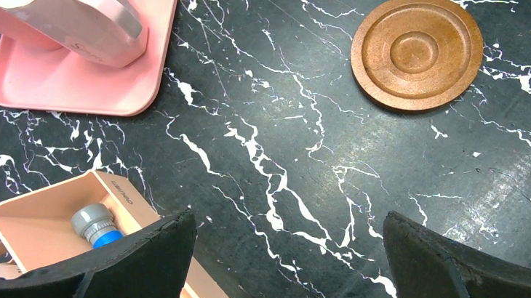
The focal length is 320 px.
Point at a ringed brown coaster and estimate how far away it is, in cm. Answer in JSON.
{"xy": [417, 41], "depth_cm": 27.5}
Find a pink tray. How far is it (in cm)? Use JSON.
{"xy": [43, 80], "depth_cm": 35.9}
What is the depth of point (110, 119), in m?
0.334
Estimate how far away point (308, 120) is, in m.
0.290
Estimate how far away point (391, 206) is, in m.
0.264
